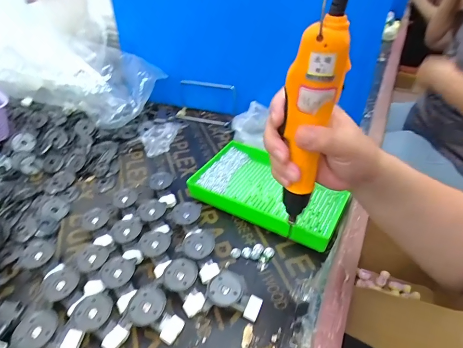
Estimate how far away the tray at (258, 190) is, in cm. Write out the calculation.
Opposite edges: (202, 166), (337, 226)
Real size ≈ 25.4 cm
Apparent size = √((337 - 202)² + (226 - 166)²) = 148 px
Focal length ≈ 300 px
Depth = focal length × real size / apparent size = 300 × 25.4 / 148 = 51.5 cm
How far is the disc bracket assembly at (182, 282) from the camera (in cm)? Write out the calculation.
Opposite edges: (170, 262), (203, 306)
Real size ≈ 6.9 cm
Apparent size = √((203 - 170)² + (306 - 262)²) = 55 px
Depth = focal length × real size / apparent size = 300 × 6.9 / 55 = 37.6 cm
